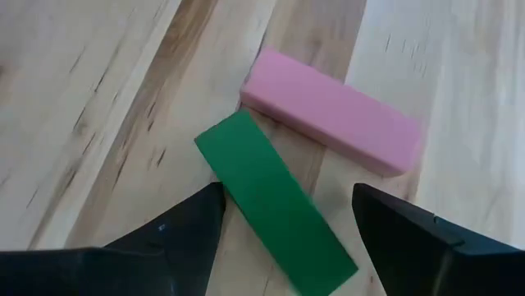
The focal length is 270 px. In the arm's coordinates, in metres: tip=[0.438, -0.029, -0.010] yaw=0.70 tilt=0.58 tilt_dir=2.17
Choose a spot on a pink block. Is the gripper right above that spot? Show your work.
Pink block: at (332, 119)
Where the gripper would land: (292, 193)
Error right in the picture ≈ 0.011 m
Error up in the picture ≈ 0.024 m
Picture right, in the arm's axes = (cos(yaw), sin(yaw)) = (cos(0.70), sin(0.70)) = (0.765, 0.644)
Picture up, in the arm's axes = (-sin(yaw), cos(yaw)) = (-0.644, 0.765)
Move = error right × picture right + error up × picture up = 0.011 × (0.765, 0.644) + 0.024 × (-0.644, 0.765) = (-0.007, 0.025) m
Goal = tip + move = (0.438, -0.029) + (-0.007, 0.025) = (0.431, -0.004) m
Distance to move = √((-0.007)² + 0.025²) = 0.026 m
Lined up (within 0.02 m)? 0.026 ≥ 0.02, so no
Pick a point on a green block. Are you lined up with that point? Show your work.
Green block: at (275, 201)
Where the gripper would land: (292, 193)
Error right in the picture ≈ -0.009 m
Error up in the picture ≈ -0.004 m
Picture right, in the arm's axes = (cos(yaw), sin(yaw)) = (cos(0.70), sin(0.70)) = (0.765, 0.644)
Picture up, in the arm's axes = (-sin(yaw), cos(yaw)) = (-0.644, 0.765)
Move = error right × picture right + error up × picture up = -0.009 × (0.765, 0.644) + (-0.004) × (-0.644, 0.765) = (-0.004, -0.009) m
Goal = tip + move = (0.438, -0.029) + (-0.004, -0.009) = (0.434, -0.038) m
Distance to move = √((-0.004)² + (-0.009)²) = 0.010 m
Lined up (within 0.02 m)? 0.010 < 0.02, so yes
